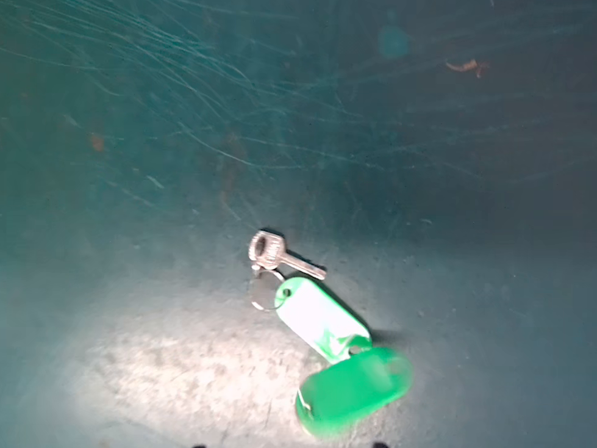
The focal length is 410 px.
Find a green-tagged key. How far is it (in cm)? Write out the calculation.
Position in the image: (310, 310)
Edge pixels: (280, 284), (351, 348)
Apparent size = sqrt((351 - 280)^2 + (348 - 284)^2) = 96 px
Actual size ≈ 4.2 cm
Distance = focal length * actual size / apparent size = 410 * 4.2 / 96 = 17.9 cm
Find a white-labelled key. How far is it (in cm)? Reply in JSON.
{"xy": [269, 254], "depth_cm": 18.8}
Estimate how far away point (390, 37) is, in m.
0.171
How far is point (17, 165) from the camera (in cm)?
20.7
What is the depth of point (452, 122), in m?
0.170
